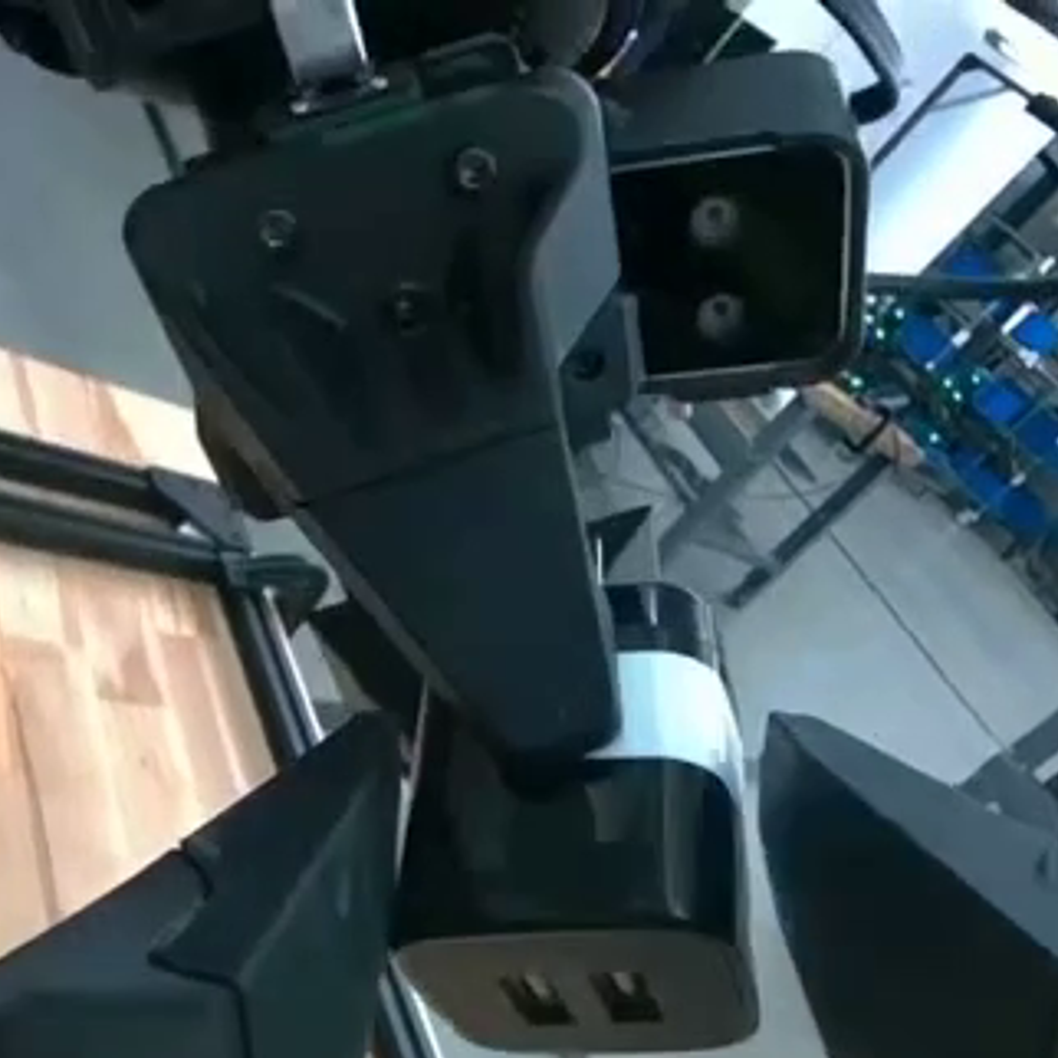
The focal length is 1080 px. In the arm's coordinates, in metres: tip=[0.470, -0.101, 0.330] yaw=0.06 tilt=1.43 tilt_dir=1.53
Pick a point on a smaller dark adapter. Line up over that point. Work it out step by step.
Smaller dark adapter: pixel (566, 934)
Where the gripper would land: (606, 764)
Error right in the image ≈ -0.002 m
Error up in the image ≈ -0.020 m
Image right, in the arm's axes = (cos(yaw), sin(yaw)) = (cos(0.06), sin(0.06)) = (0.998, 0.060)
Image up, in the arm's axes = (-sin(yaw), cos(yaw)) = (-0.060, 0.998)
Move = error right · image right + error up · image up = -0.002 · (0.998, 0.060) + (-0.020) · (-0.060, 0.998) = (-0.001, -0.020) m
Goal = tip + move = (0.470, -0.101) + (-0.001, -0.020) = (0.469, -0.121) m
Length of the move = √((-0.001)² + (-0.020)²) = 0.02002 m
Already lined up (within 0.02 m)? 0.02002 ≥ 0.02, so no
